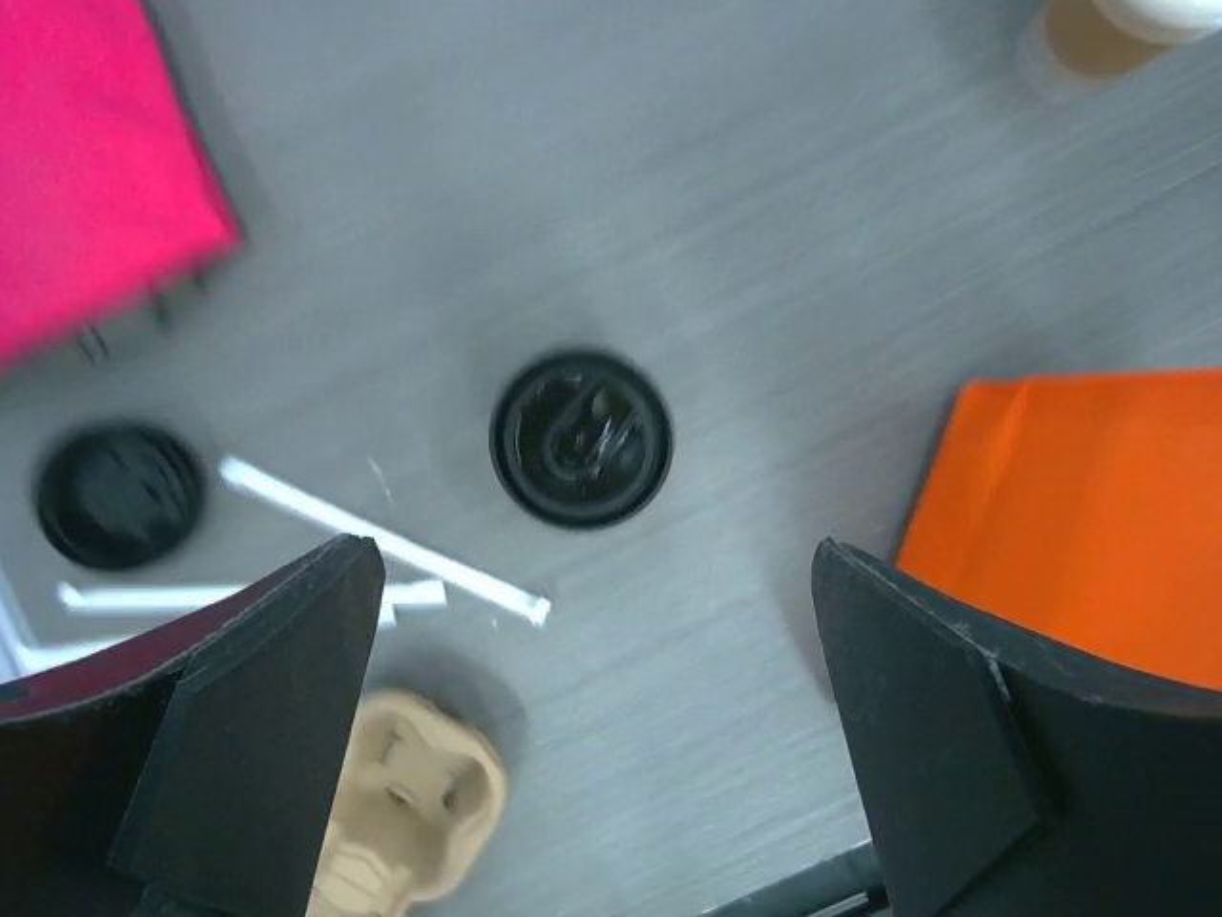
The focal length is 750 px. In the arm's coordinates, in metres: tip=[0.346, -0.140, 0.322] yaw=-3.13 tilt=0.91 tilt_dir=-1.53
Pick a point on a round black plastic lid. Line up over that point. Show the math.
Round black plastic lid: pixel (583, 436)
Where the gripper would land: (616, 514)
Error right in the image ≈ -0.016 m
Error up in the image ≈ 0.036 m
Image right, in the arm's axes = (cos(yaw), sin(yaw)) = (cos(-3.13), sin(-3.13)) = (-1.000, -0.012)
Image up, in the arm's axes = (-sin(yaw), cos(yaw)) = (0.012, -1.000)
Move = error right · image right + error up · image up = -0.016 · (-1.000, -0.012) + 0.036 · (0.012, -1.000) = (0.016, -0.036) m
Target = tip + move = (0.346, -0.140) + (0.016, -0.036) = (0.362, -0.176) m
Distance to move = √(0.016² + (-0.036)²) = 0.039 m
Lined up to begin with (within 0.02 m)? 0.039 ≥ 0.02, so no
